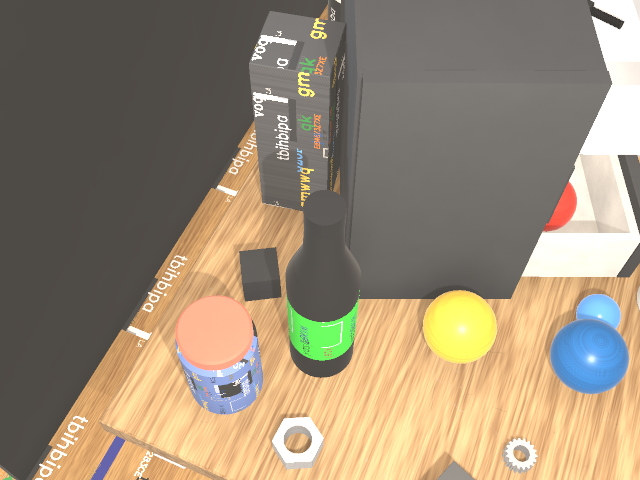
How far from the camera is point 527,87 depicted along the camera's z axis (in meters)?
0.49

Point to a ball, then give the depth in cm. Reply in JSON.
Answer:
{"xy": [589, 356], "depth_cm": 63.7}

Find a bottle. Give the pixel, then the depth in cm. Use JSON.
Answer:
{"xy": [322, 289], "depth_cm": 56.2}

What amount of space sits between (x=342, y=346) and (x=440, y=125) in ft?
0.73

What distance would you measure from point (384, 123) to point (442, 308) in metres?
0.21

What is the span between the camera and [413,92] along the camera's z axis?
493mm

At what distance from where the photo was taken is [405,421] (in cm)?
66.9

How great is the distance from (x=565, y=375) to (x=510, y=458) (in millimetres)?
87

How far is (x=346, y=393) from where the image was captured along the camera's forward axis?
2.239ft

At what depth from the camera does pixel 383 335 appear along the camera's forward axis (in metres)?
0.71

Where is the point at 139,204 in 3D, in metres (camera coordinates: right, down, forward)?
(-0.334, -0.066, 1.380)

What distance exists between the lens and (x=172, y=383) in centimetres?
68.6

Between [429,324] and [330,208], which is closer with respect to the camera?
[330,208]

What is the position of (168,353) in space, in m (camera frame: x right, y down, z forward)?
(-0.143, 0.107, 0.702)

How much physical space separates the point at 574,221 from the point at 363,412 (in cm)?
29.9

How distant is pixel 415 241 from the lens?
64.7 centimetres

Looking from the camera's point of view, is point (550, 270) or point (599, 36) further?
point (550, 270)

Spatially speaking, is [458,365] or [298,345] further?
[458,365]

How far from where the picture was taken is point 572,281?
2.454 ft
